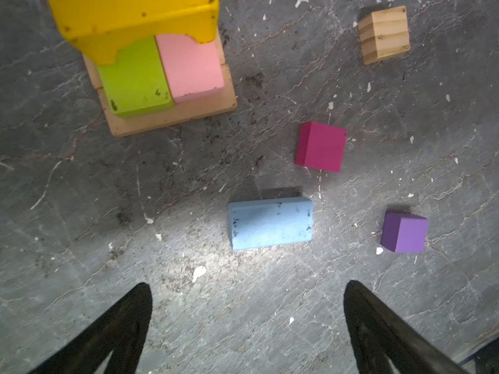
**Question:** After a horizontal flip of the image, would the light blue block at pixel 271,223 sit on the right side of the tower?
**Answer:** No

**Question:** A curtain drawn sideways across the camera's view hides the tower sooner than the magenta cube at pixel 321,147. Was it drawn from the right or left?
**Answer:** Left

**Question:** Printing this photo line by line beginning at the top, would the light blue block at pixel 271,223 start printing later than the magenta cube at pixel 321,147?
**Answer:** Yes

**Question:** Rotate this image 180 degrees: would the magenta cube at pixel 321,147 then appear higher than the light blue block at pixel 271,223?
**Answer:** No

